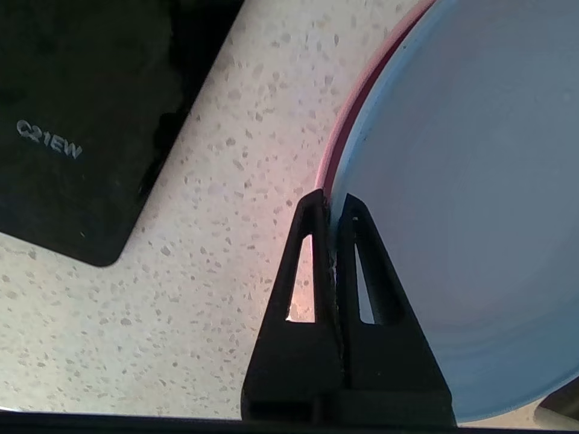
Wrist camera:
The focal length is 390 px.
(1) Find which of the spot at (207,110) and the spot at (538,337) lies farther from the camera.
Solution: the spot at (538,337)
(2) Find the distance between the spot at (564,372) and the camera. In cm, please.
Solution: 19.0 cm
(3) what's the real distance the blue plate at (504,181) to the spot at (207,110)
In cm, please.
Solution: 13.1 cm
(4) Estimate the distance between the camera and the blue plate at (504,181). In cm, please.
Solution: 17.1 cm
(5) Depth to the spot at (140,214), please. In cm, please.
Solution: 16.5 cm
